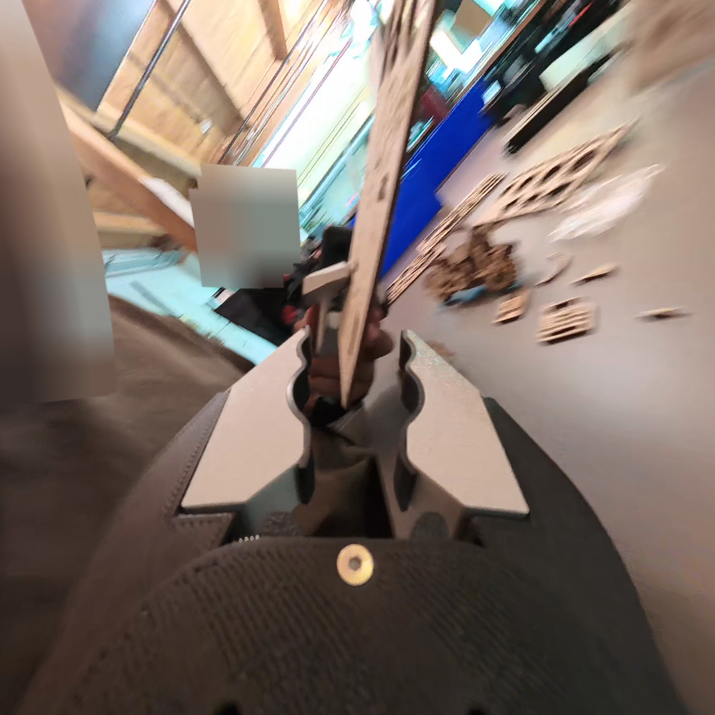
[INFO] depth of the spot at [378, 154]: 13.3 centimeters
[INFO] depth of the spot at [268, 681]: 3.9 centimeters
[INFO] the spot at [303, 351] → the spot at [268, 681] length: 9.0 centimeters
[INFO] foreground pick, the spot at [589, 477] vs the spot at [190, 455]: The spot at [190, 455]
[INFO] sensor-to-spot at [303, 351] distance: 11.7 centimeters
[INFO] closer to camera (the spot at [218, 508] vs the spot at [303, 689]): The spot at [303, 689]
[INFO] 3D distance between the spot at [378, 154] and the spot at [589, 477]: 17.1 centimeters
